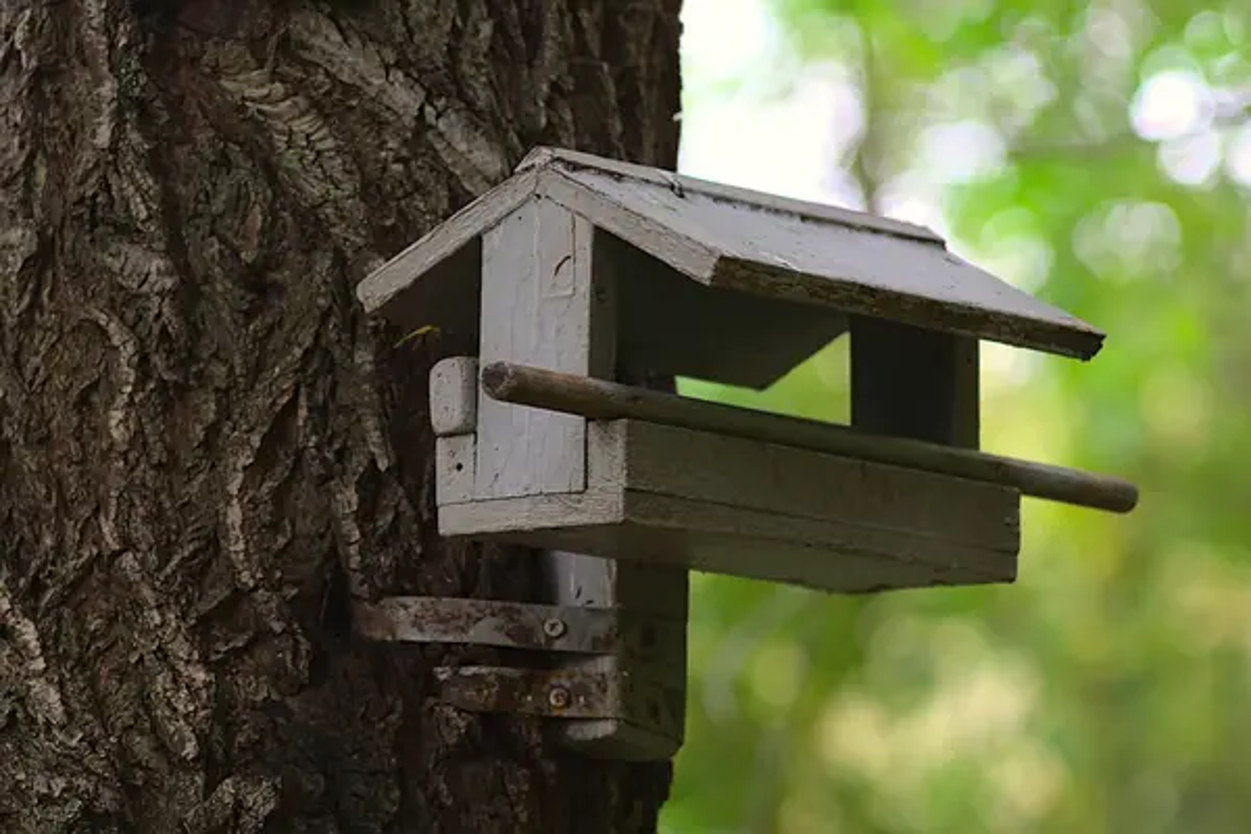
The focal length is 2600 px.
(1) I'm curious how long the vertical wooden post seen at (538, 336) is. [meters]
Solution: around 0.128 meters
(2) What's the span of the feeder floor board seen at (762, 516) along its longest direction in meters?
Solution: around 0.254 meters
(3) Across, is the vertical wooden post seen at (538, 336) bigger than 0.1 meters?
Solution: no
